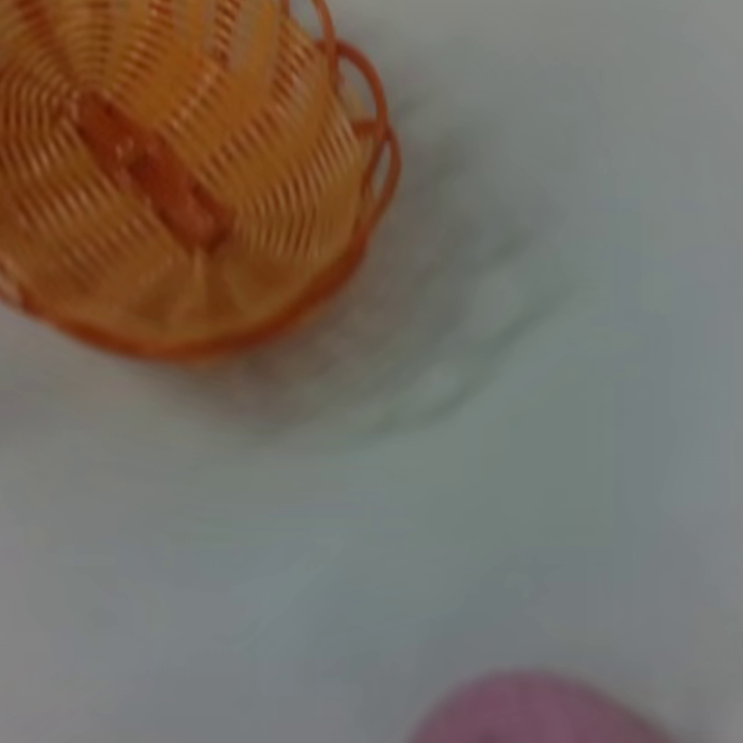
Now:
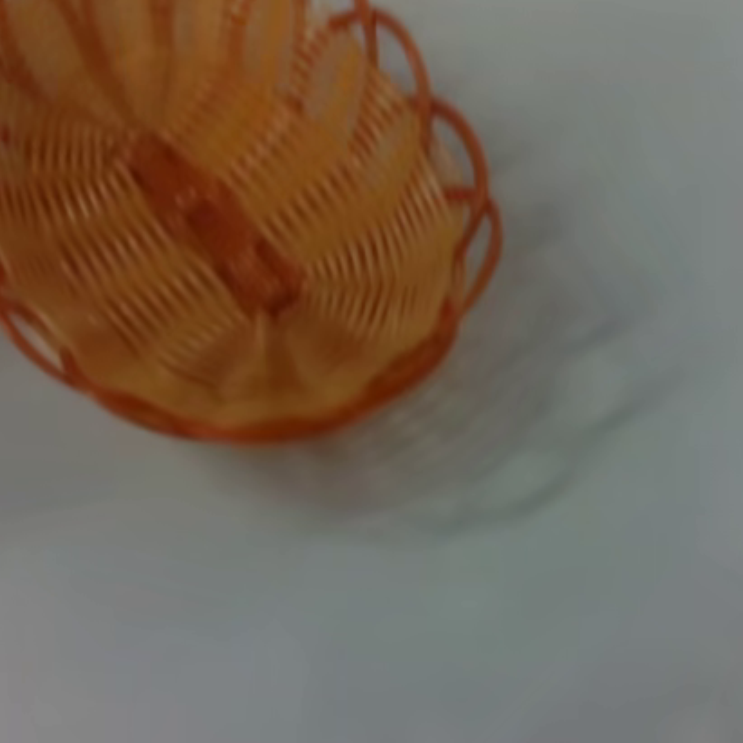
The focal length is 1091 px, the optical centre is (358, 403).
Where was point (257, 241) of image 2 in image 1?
[193, 185]
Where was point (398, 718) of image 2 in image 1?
[332, 590]
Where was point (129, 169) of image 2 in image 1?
[73, 126]
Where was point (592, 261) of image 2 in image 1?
[494, 189]
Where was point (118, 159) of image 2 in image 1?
[63, 118]
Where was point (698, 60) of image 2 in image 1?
[587, 3]
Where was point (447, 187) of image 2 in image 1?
[354, 122]
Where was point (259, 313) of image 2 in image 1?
[197, 251]
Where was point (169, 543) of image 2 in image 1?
[125, 455]
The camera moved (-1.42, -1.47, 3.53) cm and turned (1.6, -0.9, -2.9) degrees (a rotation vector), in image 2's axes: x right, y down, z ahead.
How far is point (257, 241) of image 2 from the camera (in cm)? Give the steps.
Same point in image 1: (193, 185)
Lens distortion: small
Corrected for the turn = (193, 185) rotated by (-1.6, 0.9, 2.9) degrees = (222, 209)
Shift in x = 222 - 257 = -35 px
Pixels from centre = 222 - 358 = -136 px
Depth = (focal length * move right - pixels from centre * move ahead) / shift = (1091 * (-1.42) - (-136) * 3.53) / (-35) = (-1549.22 - (-480.08)) / (-35) = -1069.14 / (-35) = 30.5 cm
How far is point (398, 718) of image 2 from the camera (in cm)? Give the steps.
Same point in image 1: (332, 590)
Lens distortion: small
Corrected for the turn = (332, 590) rotated by (-1.6, 0.9, 2.9) degrees = (339, 620)
Shift in y = 620 - 718 = -98 px
Pixels from centre = 620 - 403 = 217 px
Depth = (focal length * move down - pixels from centre * move ahead) / shift = (1091 * (-1.47) - 217 * 3.53) / (-98) = (-1603.77 - 766.01) / (-98) = -2369.78 / (-98) = 24.2 cm
